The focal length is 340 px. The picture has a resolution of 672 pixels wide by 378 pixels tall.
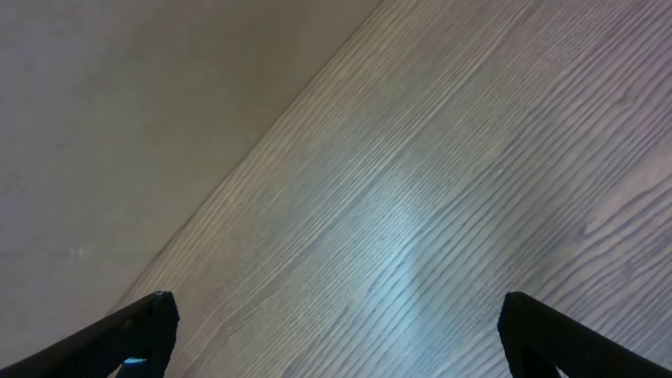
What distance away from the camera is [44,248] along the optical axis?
1.205 feet

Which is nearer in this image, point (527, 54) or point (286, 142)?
point (527, 54)

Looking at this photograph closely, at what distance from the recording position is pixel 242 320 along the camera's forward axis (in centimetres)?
46.2

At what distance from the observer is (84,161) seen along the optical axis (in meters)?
0.33

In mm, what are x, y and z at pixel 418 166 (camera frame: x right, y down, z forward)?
(106, -26, 423)

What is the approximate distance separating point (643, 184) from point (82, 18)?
1.739ft

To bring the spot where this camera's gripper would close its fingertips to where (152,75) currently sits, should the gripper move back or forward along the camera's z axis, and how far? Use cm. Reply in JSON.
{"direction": "forward", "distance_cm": 22.7}

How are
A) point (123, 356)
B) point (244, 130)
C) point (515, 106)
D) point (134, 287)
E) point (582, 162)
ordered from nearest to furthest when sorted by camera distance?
1. point (123, 356)
2. point (582, 162)
3. point (515, 106)
4. point (244, 130)
5. point (134, 287)

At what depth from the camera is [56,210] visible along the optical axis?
0.35 m

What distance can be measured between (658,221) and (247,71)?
1.523 feet

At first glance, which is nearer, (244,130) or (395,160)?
(395,160)

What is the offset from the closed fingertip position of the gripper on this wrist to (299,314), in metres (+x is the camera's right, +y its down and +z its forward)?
(-0.043, 0.128, 0.343)

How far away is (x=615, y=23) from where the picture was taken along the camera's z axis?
381 millimetres

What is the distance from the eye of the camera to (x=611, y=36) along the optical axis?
1.248 ft

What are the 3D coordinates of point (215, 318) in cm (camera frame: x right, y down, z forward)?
(-16.4, 18.3, 47.5)

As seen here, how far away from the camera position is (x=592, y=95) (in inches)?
14.79

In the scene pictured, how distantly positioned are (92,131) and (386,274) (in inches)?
13.56

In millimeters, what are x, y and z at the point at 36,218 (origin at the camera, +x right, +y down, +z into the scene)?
(-296, 31, 336)

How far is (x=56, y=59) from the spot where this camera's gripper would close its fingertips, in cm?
29.9

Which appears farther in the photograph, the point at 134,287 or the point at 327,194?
the point at 134,287

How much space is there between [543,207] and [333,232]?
0.24 meters

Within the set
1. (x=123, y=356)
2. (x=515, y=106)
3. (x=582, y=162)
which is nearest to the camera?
(x=123, y=356)

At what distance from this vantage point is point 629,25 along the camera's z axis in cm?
37.6

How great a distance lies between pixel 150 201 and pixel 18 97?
7.74 inches

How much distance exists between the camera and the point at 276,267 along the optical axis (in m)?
0.46

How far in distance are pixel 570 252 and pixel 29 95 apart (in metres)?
0.52

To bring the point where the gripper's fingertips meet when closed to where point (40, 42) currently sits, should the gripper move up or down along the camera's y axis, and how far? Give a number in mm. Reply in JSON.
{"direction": "up", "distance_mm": 140}
